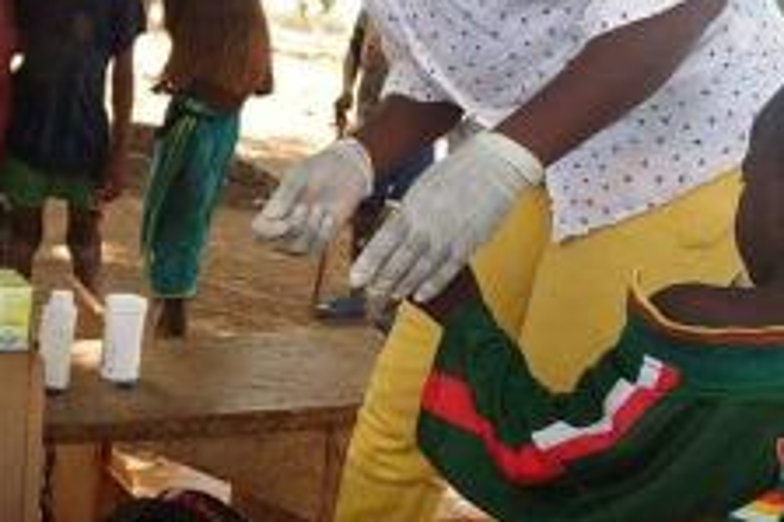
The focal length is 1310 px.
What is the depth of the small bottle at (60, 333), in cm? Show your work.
Endpoints: (62, 288), (49, 391)
Real size ~ 18.3 cm
Size in pixels = sqrt((62 - 49)**2 + (391 - 288)**2) = 104 px
Depth = focal length * real size / size in pixels = 1310 * 18.3 / 104 = 230.5 cm
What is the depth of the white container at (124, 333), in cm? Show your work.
Endpoints: (127, 292), (120, 386)
Real size ~ 16.9 cm
Size in pixels = sqrt((127 - 120)**2 + (386 - 292)**2) = 94 px
Depth = focal length * real size / size in pixels = 1310 * 16.9 / 94 = 235.5 cm
